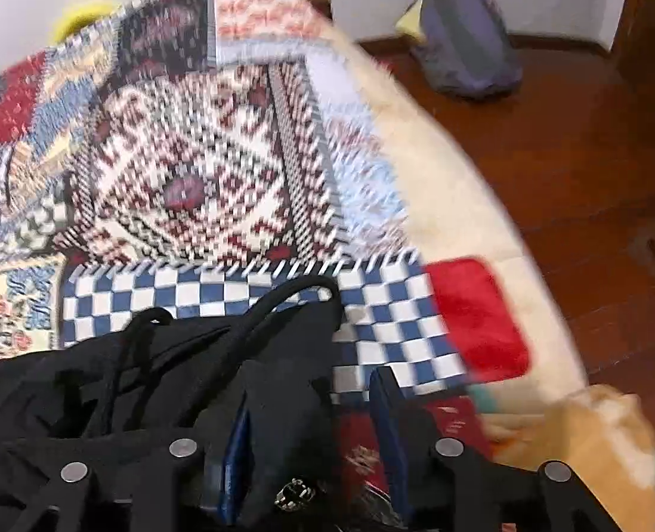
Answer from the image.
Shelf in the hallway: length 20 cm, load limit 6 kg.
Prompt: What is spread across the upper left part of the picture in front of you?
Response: It is a patchwork bedspread made of many differently patterned pieces of fabric.

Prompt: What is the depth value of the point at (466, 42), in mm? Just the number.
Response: 902

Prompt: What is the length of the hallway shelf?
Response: 20 cm

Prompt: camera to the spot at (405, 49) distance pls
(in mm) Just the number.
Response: 1172

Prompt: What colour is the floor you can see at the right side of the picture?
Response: Reddish brown

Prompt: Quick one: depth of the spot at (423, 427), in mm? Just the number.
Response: 84

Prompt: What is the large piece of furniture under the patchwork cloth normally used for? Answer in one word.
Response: Sleeping

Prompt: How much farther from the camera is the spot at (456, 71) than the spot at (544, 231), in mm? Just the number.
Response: 143

